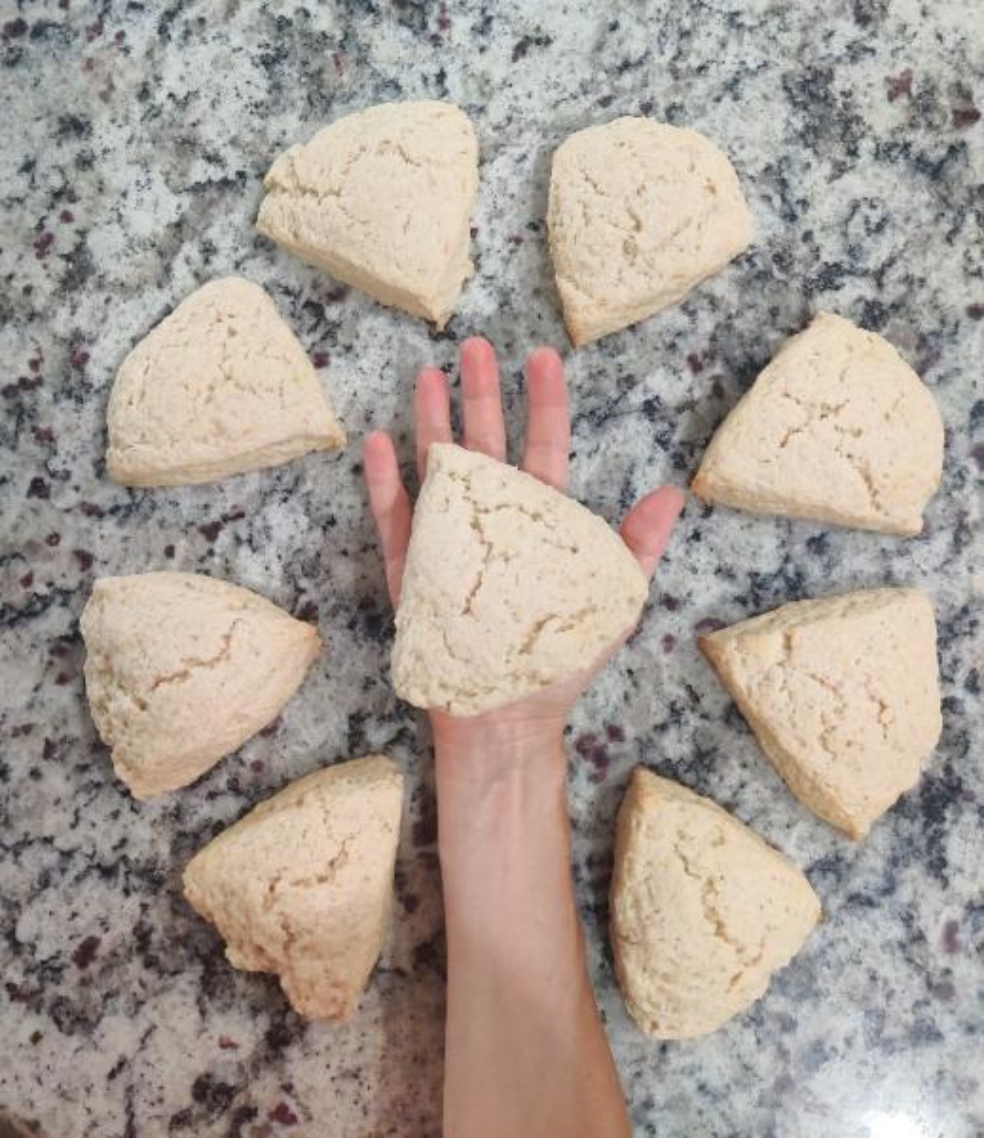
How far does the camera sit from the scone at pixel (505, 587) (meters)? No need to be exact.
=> 0.73 m
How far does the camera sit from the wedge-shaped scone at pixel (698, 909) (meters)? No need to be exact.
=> 0.76 m
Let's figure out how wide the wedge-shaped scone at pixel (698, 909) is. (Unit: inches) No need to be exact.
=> 3 in
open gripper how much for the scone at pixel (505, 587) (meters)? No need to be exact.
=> 0.10 m
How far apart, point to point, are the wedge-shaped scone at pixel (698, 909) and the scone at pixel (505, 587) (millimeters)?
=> 164 mm
